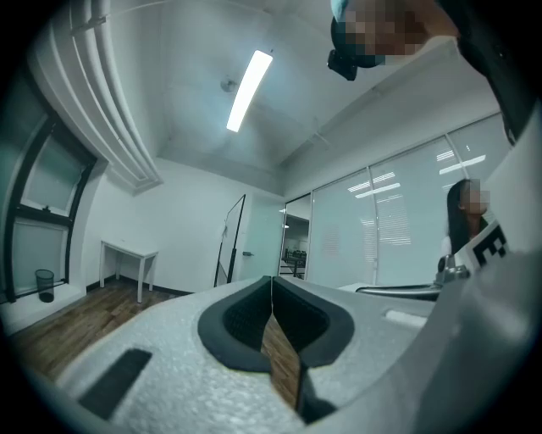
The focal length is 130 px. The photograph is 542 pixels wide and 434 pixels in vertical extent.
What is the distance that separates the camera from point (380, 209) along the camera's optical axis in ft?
4.208

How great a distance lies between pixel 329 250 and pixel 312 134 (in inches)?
89.07

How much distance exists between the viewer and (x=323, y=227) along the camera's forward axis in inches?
78.99

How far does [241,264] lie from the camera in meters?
2.537

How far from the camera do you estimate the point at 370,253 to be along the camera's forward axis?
127.3cm

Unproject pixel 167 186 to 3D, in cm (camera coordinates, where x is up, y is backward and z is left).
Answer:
(56.6, -209.4, 205.4)

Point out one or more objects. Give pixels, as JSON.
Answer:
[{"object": "slim tilted panel", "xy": [230, 244]}]

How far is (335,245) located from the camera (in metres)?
1.730

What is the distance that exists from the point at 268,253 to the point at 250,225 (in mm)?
763

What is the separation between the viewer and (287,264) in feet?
10.816

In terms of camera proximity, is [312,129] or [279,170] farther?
[279,170]

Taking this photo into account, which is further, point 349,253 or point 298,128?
point 298,128

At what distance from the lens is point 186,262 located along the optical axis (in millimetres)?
2070

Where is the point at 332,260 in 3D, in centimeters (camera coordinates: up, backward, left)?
(-66.2, -171.2, -89.4)

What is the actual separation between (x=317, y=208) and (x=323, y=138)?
1256 millimetres

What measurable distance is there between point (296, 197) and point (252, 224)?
1.159 meters

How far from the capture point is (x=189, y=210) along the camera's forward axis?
2.241 m

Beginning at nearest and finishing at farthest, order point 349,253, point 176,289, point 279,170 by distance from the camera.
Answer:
point 349,253, point 176,289, point 279,170
